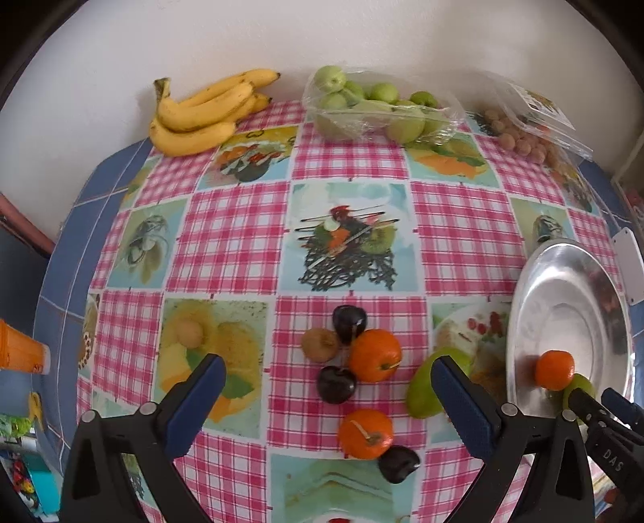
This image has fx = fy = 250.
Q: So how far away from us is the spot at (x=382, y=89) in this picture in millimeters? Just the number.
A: 254
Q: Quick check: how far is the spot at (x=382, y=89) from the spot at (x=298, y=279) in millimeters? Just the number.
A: 282
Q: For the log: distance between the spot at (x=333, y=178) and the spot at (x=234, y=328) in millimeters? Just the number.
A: 176
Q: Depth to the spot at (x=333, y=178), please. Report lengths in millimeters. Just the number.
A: 242
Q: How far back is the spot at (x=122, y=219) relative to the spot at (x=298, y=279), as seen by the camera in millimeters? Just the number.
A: 58
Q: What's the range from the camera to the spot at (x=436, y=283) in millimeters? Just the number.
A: 196
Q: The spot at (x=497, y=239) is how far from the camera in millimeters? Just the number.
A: 204
